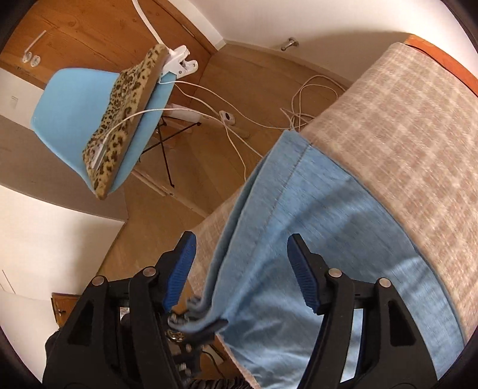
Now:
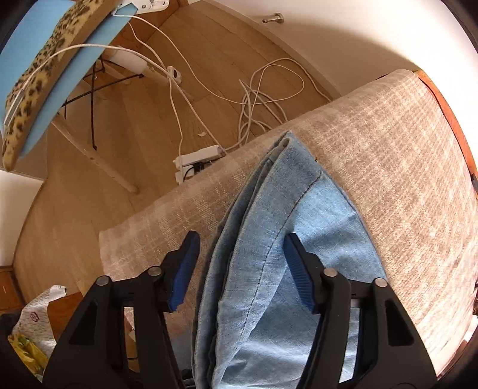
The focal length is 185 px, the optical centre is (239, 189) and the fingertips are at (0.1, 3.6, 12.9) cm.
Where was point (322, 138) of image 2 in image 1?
[322, 133]
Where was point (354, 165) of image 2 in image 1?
[351, 144]
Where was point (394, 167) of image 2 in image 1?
[391, 133]
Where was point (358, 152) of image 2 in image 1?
[352, 133]
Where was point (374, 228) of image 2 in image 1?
[380, 189]
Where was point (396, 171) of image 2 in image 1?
[393, 136]
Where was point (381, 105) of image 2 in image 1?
[369, 88]
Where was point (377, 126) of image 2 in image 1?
[367, 106]
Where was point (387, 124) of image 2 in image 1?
[377, 101]
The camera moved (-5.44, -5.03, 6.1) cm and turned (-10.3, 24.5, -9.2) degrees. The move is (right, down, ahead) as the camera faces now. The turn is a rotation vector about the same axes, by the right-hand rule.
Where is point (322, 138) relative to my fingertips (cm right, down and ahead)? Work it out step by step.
Match in image 1: (322, 133)
Lens distortion: large, but it has little effect on this depth
Without the rotation = (322, 133) rotated by (10.3, -24.5, 9.2) degrees = (250, 110)
Disparity in x = 250 − 322 = -72 px
Pixels from centre = 250 − 239 = 11 px
Depth = (focal length × move right − pixels from centre × move ahead) ÷ disparity = (185 × (-5.44) − 11 × 6.1) ÷ (-72) = (-1006.4 − 67.1) ÷ (-72) = -1073.5 ÷ (-72) = 14.9 cm
Right of the camera ≈ 7.5 cm
Down from the camera ≈ -4.5 cm
Offset = (right, down, depth) − fingertips = (7.5, -4.5, 14.9) − (0.1, 3.6, 12.9) = (7.4, -8.1, 2.0) cm
Between the fingers? no
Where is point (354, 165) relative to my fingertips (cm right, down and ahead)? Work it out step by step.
Match in image 1: (351, 144)
Lens distortion: large, but it has little effect on this depth
Without the rotation = (351, 144) rotated by (10.3, -24.5, 9.2) degrees = (271, 127)
Disparity in x = 271 − 354 = -83 px
Pixels from centre = 271 − 239 = 32 px
Depth = (focal length × move right − pixels from centre × move ahead) ÷ disparity = (185 × (-5.44) − 32 × 6.1) ÷ (-83) = (-1006.4 − 195.2) ÷ (-83) = -1201.6 ÷ (-83) = 14.5 cm
Right of the camera ≈ 10.6 cm
Down from the camera ≈ -2.2 cm
Offset = (right, down, depth) − fingertips = (10.6, -2.2, 14.5) − (0.1, 3.6, 12.9) = (10.5, -5.8, 1.6) cm
Between the fingers? no
